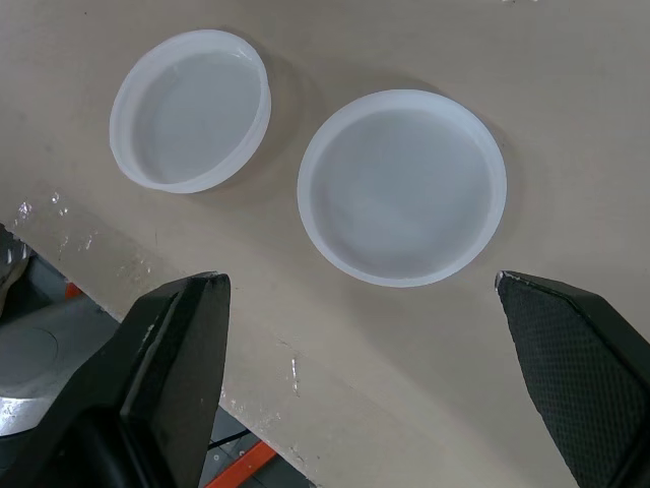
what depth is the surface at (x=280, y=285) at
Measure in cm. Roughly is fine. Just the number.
13

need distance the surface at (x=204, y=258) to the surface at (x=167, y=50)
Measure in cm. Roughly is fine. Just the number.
9

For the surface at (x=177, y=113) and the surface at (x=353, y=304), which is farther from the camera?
surface at (x=177, y=113)

